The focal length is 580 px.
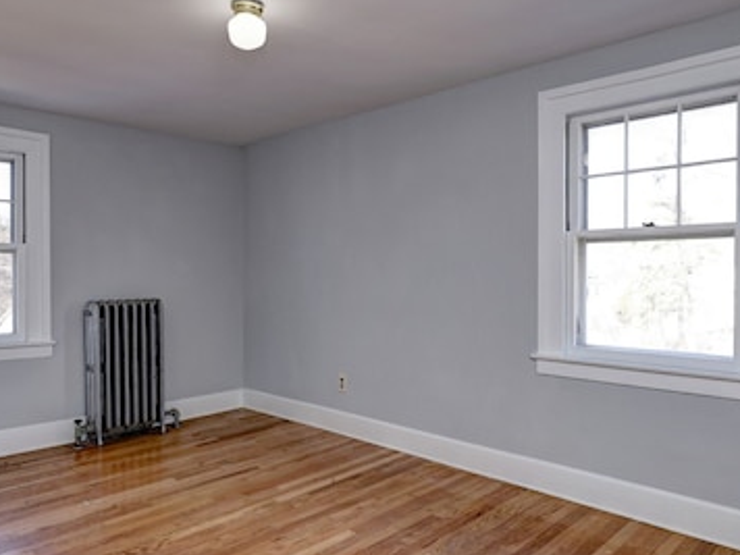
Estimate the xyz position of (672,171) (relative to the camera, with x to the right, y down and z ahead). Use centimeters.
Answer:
(150, -53, 292)

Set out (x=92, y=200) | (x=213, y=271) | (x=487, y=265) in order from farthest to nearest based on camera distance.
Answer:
(x=213, y=271), (x=92, y=200), (x=487, y=265)

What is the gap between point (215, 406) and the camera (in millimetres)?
5080

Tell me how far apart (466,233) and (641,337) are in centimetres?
117

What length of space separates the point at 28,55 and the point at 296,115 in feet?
5.94

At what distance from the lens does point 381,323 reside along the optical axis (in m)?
4.22

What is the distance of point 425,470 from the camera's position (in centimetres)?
369

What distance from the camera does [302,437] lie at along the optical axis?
4.38m

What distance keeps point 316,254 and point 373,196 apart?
2.46 ft

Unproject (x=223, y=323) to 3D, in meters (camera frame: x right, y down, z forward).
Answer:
(-1.33, 0.41, 5.20)

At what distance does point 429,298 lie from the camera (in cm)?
391

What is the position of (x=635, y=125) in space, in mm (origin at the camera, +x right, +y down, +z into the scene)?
(1380, -793, 3063)

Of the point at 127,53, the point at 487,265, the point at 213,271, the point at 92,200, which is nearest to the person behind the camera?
the point at 127,53

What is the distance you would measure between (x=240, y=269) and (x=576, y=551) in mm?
3672

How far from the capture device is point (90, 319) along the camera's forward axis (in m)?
4.28

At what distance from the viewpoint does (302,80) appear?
3.54 m

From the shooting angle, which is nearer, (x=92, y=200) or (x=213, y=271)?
(x=92, y=200)

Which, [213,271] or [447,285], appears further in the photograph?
[213,271]

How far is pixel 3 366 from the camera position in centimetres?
393

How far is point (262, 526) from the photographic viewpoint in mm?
2867

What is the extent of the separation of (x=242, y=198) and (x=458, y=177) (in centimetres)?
238

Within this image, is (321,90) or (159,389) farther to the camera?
(159,389)

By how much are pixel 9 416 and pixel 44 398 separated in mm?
246
